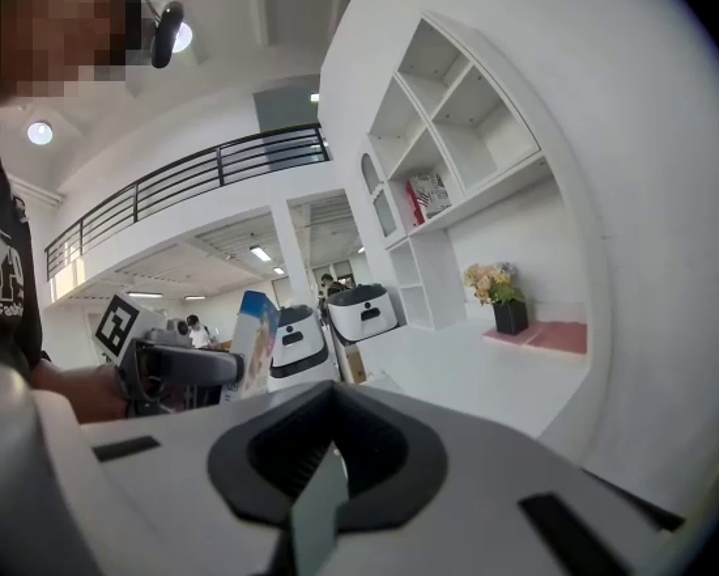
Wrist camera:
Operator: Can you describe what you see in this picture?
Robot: A fisheye view of a bright white room shows a white desk with shelves above it, a flower pot, some white machines, a person on the left with a gripper device, and a balcony with a black railing.
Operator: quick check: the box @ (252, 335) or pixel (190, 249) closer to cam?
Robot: box @ (252, 335)
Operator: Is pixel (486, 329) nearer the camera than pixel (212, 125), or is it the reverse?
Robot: pixel (486, 329)
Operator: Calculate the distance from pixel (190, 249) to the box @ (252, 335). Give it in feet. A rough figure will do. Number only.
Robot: 12
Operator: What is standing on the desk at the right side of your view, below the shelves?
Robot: It is a bunch of flowers in a dark pot.
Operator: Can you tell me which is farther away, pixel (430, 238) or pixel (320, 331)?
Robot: pixel (320, 331)
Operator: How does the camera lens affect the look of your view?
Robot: The view is strongly curved by a wide-angle lens, with dark corners at the edges.
